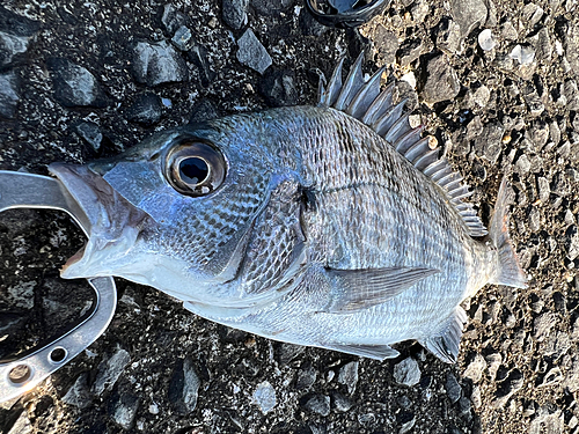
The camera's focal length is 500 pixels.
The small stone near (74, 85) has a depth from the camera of 24.5 centimeters.
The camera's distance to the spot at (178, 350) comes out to 27.1 centimeters.
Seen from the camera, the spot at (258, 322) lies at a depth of 23.3 centimeters.
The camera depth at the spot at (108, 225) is 18.8 centimeters.
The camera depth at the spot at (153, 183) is 19.3 centimeters.
